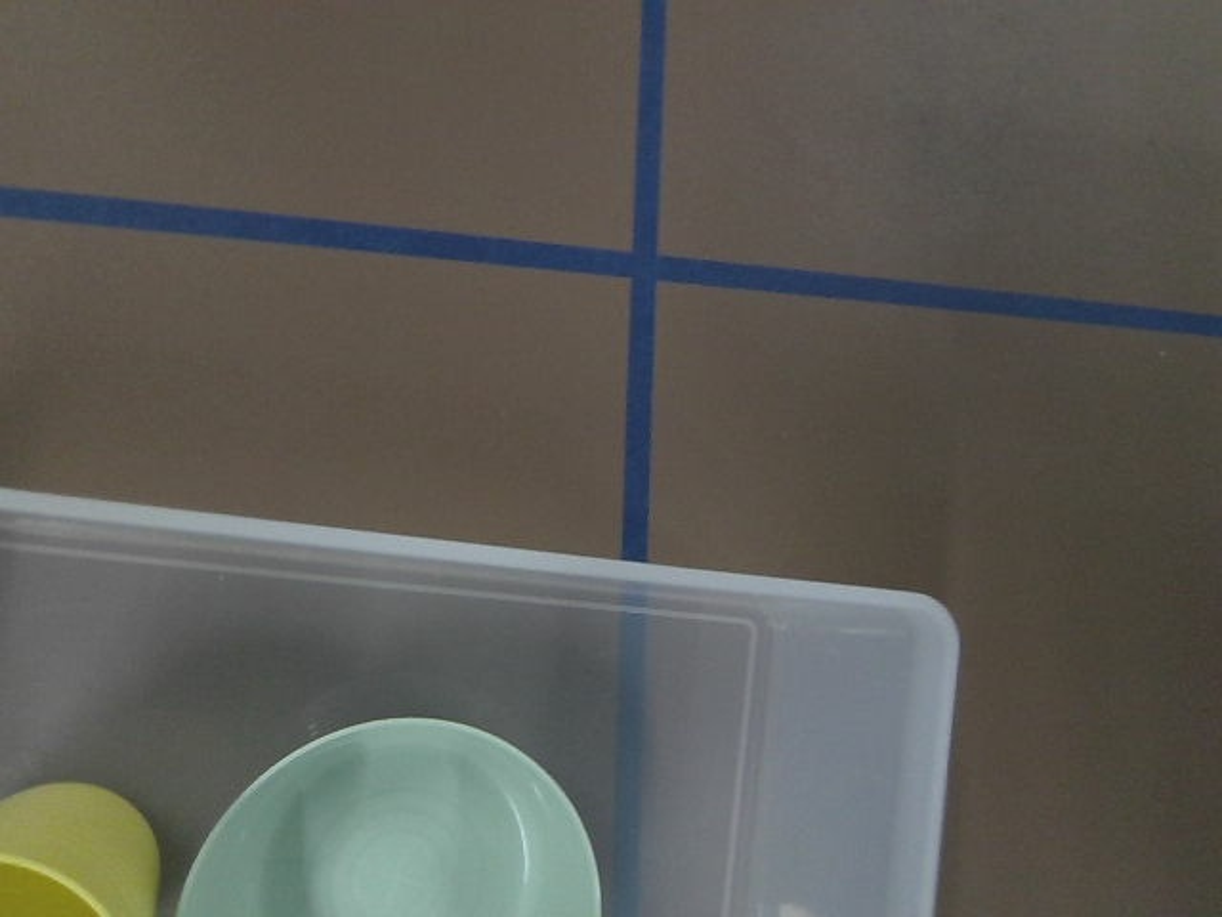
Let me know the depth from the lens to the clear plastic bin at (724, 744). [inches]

Depth: 13.1 inches.

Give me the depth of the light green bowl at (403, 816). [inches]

Approximately 11.9 inches.

